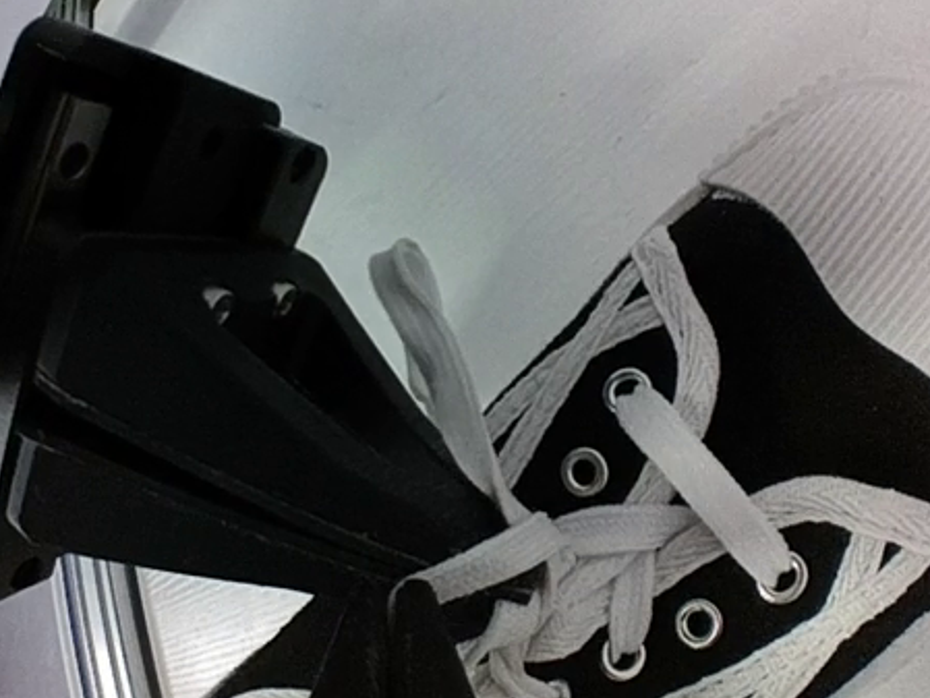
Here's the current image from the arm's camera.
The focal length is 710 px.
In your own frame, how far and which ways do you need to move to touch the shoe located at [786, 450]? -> 2.3 inches right; 0.7 inches up; 0.4 inches forward
